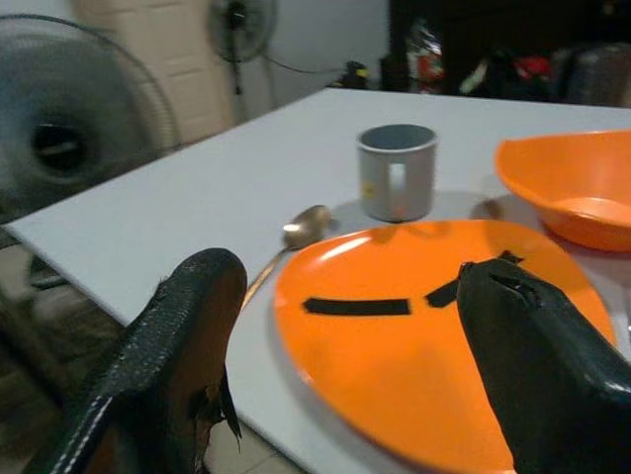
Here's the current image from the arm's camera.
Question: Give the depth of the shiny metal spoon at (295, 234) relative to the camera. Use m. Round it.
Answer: 0.39 meters

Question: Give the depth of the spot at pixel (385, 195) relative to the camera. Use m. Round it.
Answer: 0.39 meters

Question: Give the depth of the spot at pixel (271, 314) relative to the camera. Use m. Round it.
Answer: 0.32 meters

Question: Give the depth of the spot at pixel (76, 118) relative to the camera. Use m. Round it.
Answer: 0.81 meters

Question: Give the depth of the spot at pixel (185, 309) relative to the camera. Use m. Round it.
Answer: 0.07 meters

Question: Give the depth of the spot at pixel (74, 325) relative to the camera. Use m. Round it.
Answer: 0.86 meters

